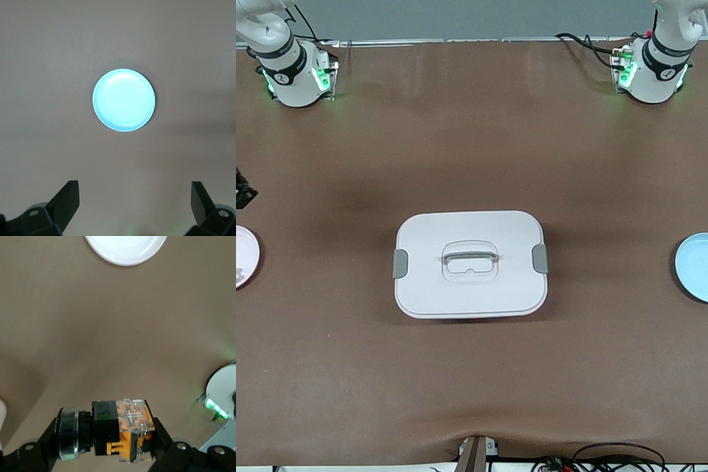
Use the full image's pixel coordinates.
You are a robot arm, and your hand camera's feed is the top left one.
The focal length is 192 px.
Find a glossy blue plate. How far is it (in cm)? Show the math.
Position in the image: (124, 100)
Edge pixels: (101, 77), (146, 122)
Span in pixels = √((146 − 101)² + (122 − 77)²) = 64 px
Actual span ≈ 18.7 cm
Depth = focal length × actual span ÷ span in pixels = 192 × 18.7 ÷ 64 = 56.1 cm
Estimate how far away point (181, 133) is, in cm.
59.2
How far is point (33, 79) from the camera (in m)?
0.580
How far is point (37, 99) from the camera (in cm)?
59.4
